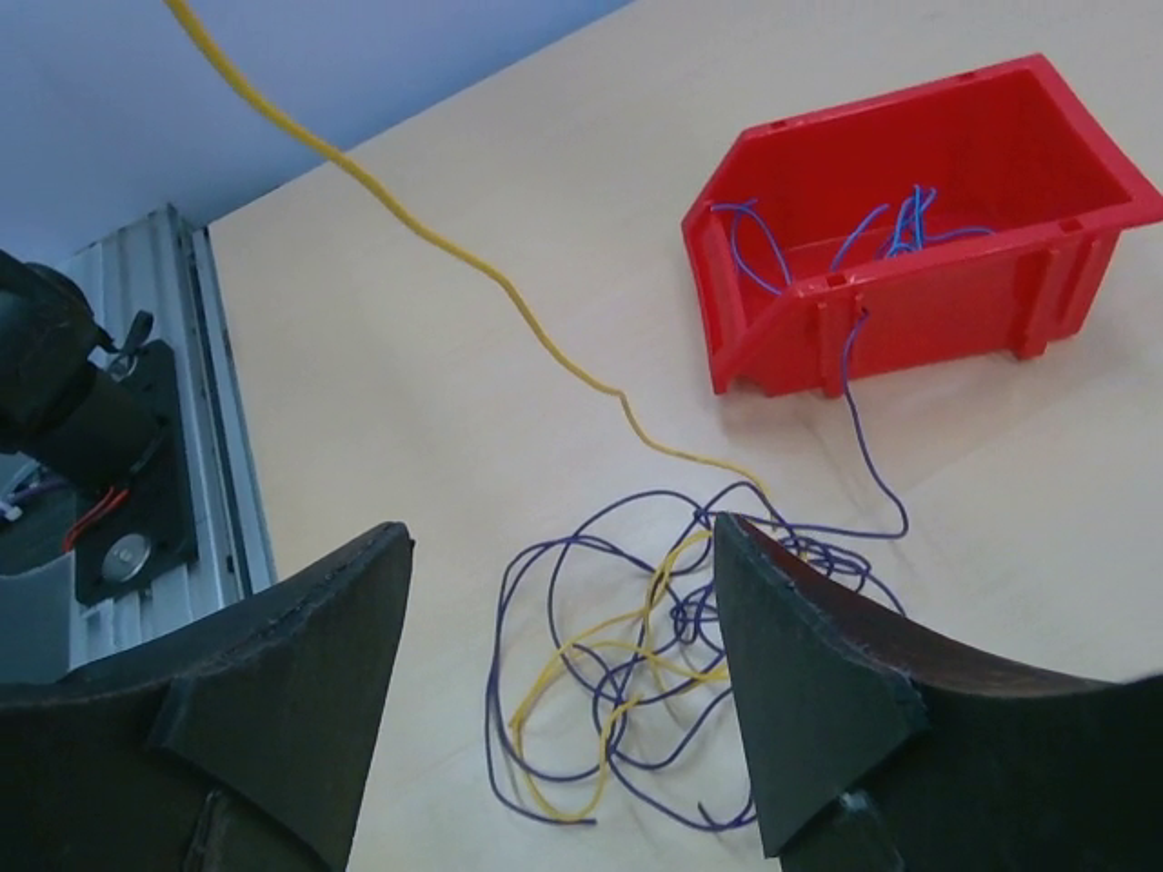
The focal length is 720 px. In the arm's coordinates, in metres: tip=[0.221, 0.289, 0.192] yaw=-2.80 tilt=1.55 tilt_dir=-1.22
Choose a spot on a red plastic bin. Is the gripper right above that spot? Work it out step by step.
Red plastic bin: at (1020, 162)
Spot straight below the gripper: (676, 753)
Gap right in the picture ≈ 0.194 m
Gap up in the picture ≈ 0.237 m
Picture right, in the arm's axes = (cos(yaw), sin(yaw)) = (cos(-2.80), sin(-2.80)) = (-0.942, -0.335)
Picture up, in the arm's axes = (-sin(yaw), cos(yaw)) = (0.335, -0.942)
Move = gap right * picture right + gap up * picture up = 0.194 * (-0.942, -0.335) + 0.237 * (0.335, -0.942) = (-0.103, -0.288) m
New position = tip + move = (0.221, 0.289) + (-0.103, -0.288) = (0.118, 0.001) m
Length of the move = sqrt((-0.103)^2 + (-0.288)^2) = 0.306 m
Lined up (within 0.02 m)? 0.306 >= 0.02, so no
